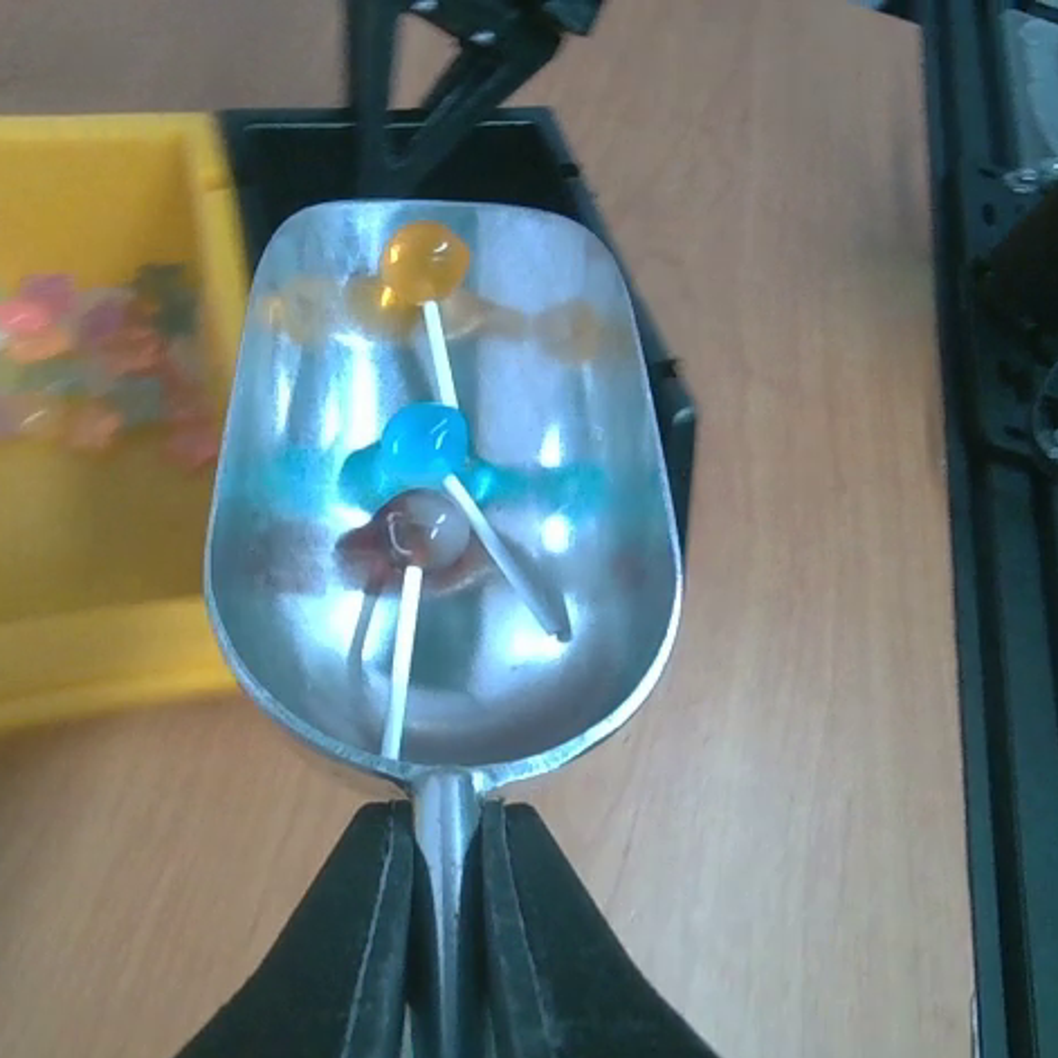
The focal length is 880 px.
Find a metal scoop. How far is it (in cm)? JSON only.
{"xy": [493, 697], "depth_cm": 11.3}
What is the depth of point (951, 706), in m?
0.32
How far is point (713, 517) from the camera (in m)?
0.34
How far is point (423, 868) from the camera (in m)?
0.08
